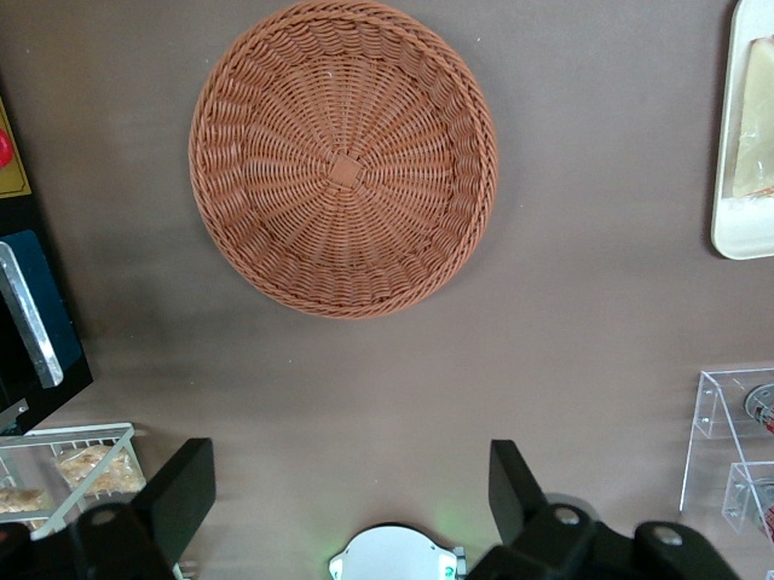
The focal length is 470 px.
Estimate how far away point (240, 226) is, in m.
0.49
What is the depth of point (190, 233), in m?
0.53
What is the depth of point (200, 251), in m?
0.53
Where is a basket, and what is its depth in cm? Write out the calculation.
Pixel: (342, 148)
Edges: (190, 159), (496, 159)
Size in pixels = 496 − 190 = 306 px
Actual size ≈ 28.8 cm
Depth = focal length × actual size / size in pixels = 470 × 28.8 / 306 = 44.2 cm
